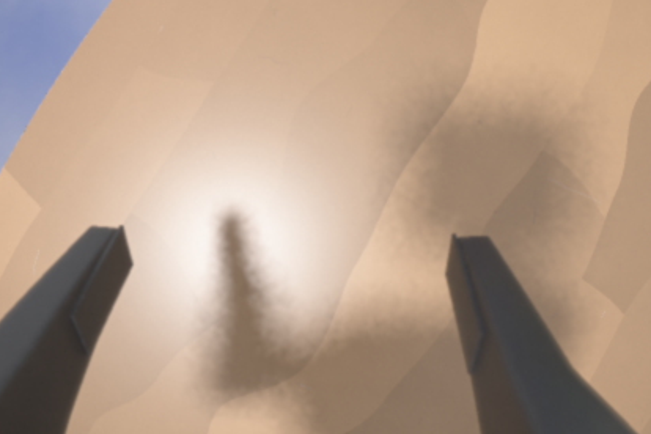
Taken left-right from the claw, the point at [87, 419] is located 7.8 centimetres left.
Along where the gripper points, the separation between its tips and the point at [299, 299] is 4.1 centimetres.
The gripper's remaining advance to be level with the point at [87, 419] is 1.2 centimetres.
